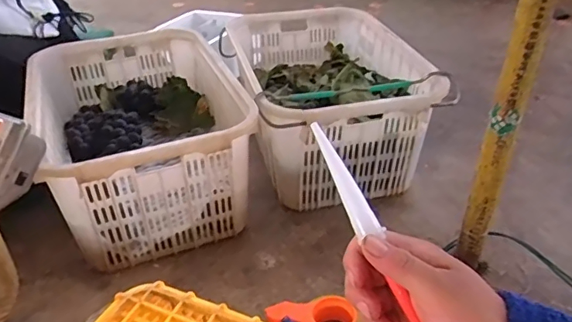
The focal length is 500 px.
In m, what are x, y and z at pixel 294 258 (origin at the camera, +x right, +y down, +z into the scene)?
(0.018, 0.203, 1.027)

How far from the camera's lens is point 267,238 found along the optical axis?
1.060 m

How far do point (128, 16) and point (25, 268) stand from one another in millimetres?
1255

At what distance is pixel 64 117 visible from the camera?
3.940 feet

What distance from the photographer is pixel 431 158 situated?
4.171 ft

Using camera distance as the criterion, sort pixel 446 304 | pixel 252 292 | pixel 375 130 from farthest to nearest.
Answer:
pixel 375 130 → pixel 252 292 → pixel 446 304

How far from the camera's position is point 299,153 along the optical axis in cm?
102.2

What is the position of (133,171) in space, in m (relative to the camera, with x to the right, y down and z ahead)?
(-0.260, 0.018, 0.848)

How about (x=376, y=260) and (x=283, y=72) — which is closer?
(x=376, y=260)

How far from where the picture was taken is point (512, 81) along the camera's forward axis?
735 mm

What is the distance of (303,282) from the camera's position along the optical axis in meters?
0.940

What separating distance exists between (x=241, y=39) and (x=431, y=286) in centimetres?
113.8

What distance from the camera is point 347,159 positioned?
3.476 ft

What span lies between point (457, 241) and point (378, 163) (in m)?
0.228

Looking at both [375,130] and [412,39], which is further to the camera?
[412,39]

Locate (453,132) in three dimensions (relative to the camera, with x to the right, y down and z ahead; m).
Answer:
(0.487, -0.082, 1.436)

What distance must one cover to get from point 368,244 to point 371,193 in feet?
2.815

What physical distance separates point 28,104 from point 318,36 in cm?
76.2

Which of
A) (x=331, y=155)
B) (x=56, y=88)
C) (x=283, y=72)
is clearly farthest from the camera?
(x=283, y=72)

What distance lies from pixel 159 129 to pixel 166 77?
0.155 m

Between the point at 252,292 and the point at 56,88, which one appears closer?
the point at 252,292

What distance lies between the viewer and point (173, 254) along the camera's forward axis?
0.987 m

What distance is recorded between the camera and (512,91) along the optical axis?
75.7 centimetres
